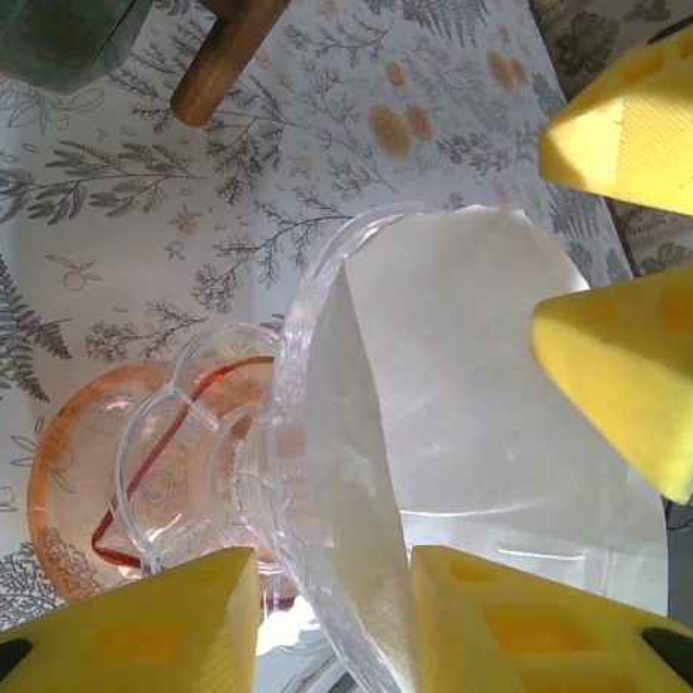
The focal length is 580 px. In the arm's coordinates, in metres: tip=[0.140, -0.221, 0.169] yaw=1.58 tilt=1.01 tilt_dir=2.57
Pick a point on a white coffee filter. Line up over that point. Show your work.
White coffee filter: at (486, 405)
Spot straight below the gripper: (335, 572)
Gap right in the image ~ 0.063 m
Gap up in the image ~ 0.040 m
Image right, in the arm's axes = (cos(yaw), sin(yaw)) = (cos(1.58), sin(1.58)) = (-0.009, 1.000)
Image up, in the arm's axes = (-sin(yaw), cos(yaw)) = (-1.000, -0.009)
Move = gap right * image right + gap up * image up = 0.063 * (-0.009, 1.000) + 0.040 * (-1.000, -0.009) = (-0.041, 0.063) m
Target = tip + move = (0.140, -0.221) + (-0.041, 0.063) = (0.099, -0.158) m
Distance to move = sqrt((-0.041)**2 + 0.063**2) = 0.075 m
Lined up before the move (within 0.02 m)? 0.075 >= 0.02, so no
